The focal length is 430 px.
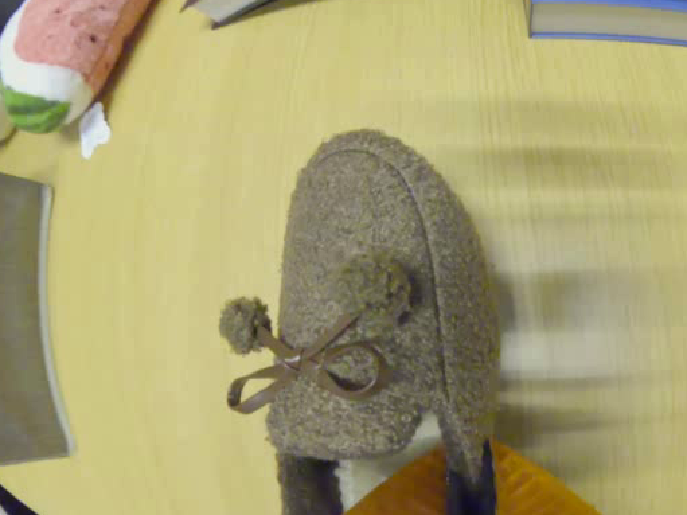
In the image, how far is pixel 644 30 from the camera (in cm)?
18.2

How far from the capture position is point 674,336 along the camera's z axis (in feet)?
0.50

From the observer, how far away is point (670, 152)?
174 mm

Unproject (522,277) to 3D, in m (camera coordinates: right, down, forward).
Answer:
(0.082, 0.011, 0.188)

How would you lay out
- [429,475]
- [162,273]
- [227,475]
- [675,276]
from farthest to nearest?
1. [162,273]
2. [227,475]
3. [675,276]
4. [429,475]

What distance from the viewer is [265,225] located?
0.25 meters

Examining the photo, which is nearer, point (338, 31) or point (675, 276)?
point (675, 276)

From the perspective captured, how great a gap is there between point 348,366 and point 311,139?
0.568 ft

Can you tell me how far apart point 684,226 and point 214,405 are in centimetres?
28.0

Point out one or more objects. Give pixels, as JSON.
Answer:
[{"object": "fuzzy grey-brown slipper", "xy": [385, 292]}]

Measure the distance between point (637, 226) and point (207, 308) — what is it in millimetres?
241

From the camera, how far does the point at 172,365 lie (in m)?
0.25

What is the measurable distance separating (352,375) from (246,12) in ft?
1.15

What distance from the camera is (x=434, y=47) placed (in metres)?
0.24

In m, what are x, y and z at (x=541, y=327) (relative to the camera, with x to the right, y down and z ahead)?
(0.088, 0.037, 0.179)

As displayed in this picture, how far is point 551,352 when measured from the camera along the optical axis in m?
0.17

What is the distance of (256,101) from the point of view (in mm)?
284

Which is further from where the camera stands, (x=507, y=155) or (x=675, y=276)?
(x=507, y=155)
